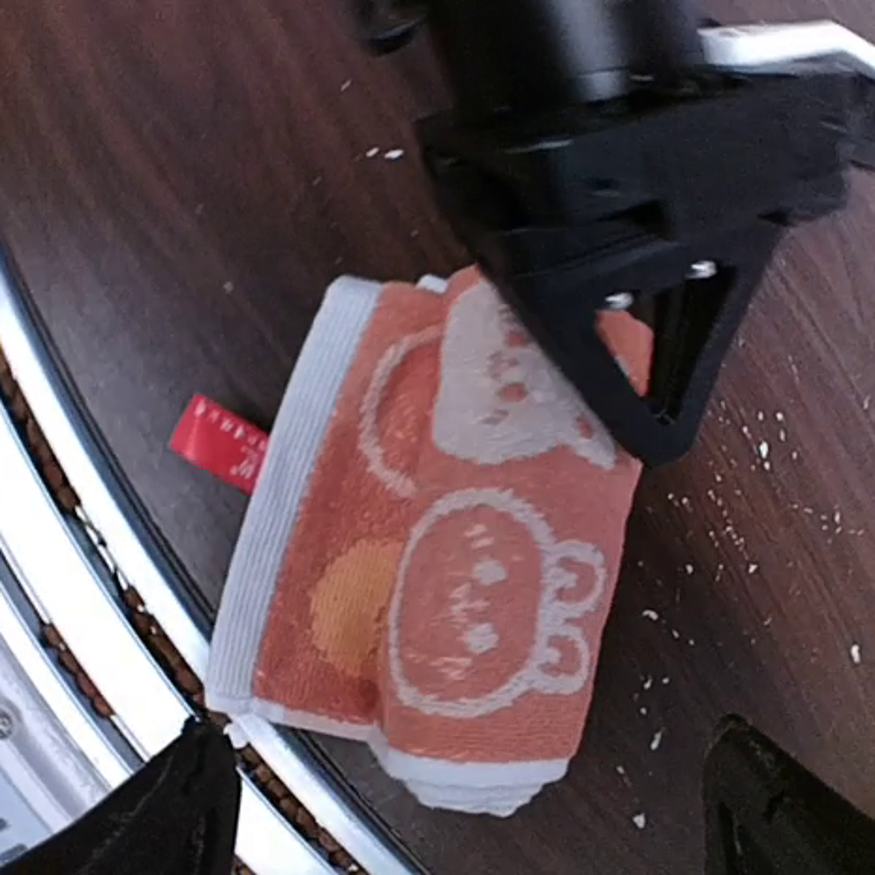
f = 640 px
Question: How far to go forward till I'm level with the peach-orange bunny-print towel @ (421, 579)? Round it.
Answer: Something like 5 cm.

